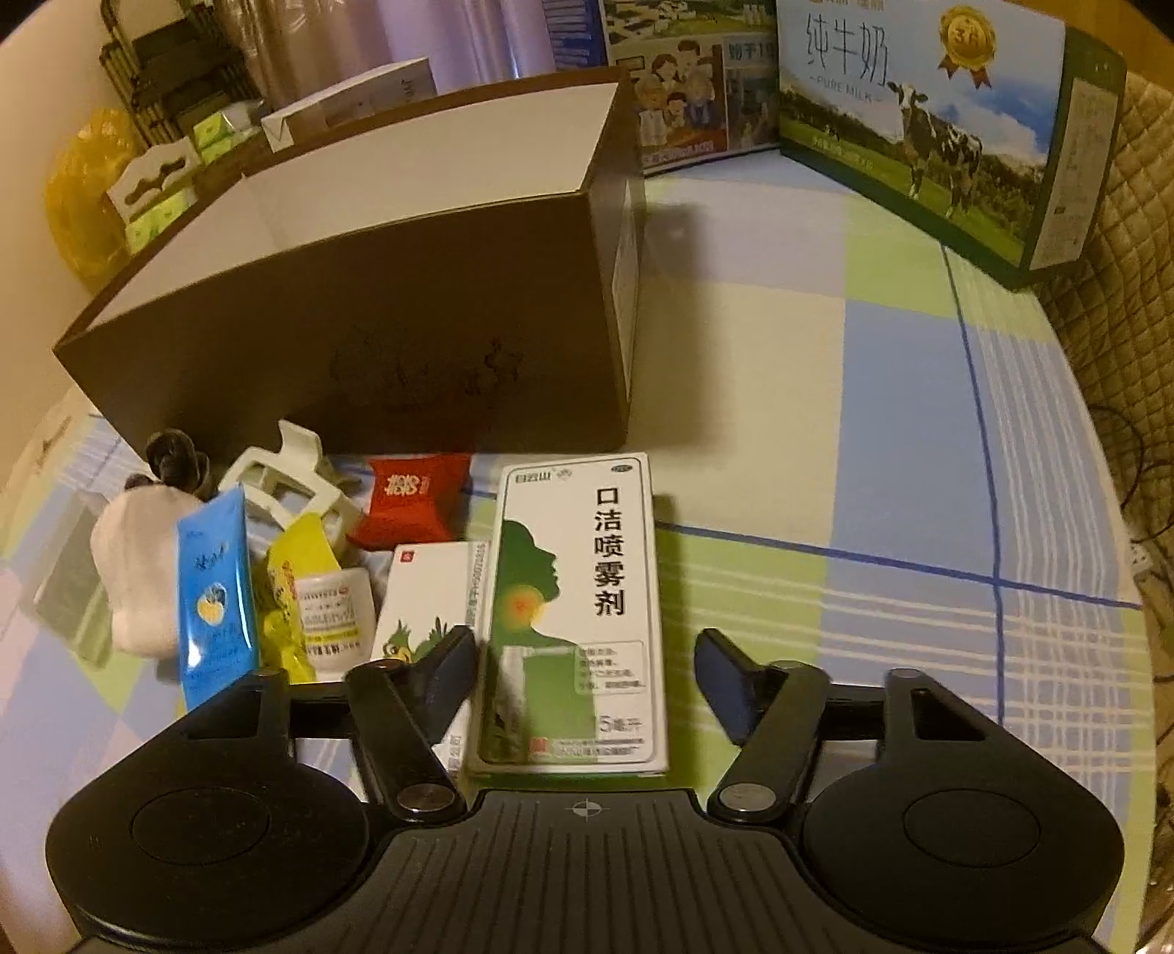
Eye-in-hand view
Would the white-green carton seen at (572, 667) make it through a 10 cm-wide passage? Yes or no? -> Yes.
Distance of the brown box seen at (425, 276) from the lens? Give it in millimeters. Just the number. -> 172
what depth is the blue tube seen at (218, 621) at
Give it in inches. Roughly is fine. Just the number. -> 7
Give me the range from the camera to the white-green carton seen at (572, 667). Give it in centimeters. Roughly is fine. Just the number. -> 16
